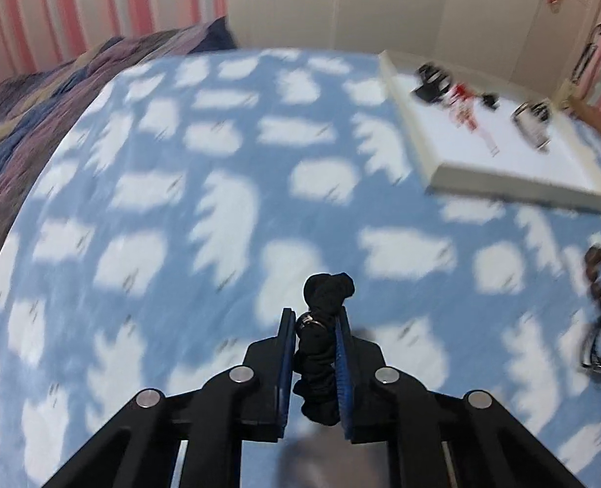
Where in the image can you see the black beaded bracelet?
(328, 290)

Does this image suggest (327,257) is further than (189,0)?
No

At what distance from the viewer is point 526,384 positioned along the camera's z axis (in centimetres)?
16.1

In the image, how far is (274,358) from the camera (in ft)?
0.27

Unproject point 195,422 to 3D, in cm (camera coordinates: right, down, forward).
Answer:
(-2.3, 3.9, 5.5)

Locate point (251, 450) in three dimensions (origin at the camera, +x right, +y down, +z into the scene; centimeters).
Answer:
(-2.9, 11.7, 14.3)

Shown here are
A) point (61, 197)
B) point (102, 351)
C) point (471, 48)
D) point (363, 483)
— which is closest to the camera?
point (363, 483)

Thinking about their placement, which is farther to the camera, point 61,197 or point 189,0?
point 189,0

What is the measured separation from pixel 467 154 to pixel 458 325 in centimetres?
20.3

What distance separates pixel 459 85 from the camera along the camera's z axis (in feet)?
1.17

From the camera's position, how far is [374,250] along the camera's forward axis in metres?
0.22

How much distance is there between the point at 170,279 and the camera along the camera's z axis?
19.7cm

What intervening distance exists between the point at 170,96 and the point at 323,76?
20.0 cm

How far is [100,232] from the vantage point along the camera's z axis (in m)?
0.21

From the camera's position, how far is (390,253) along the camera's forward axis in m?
0.22

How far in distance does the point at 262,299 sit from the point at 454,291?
0.14 m

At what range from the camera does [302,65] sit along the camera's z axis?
375mm

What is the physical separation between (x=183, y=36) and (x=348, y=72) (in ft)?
3.68
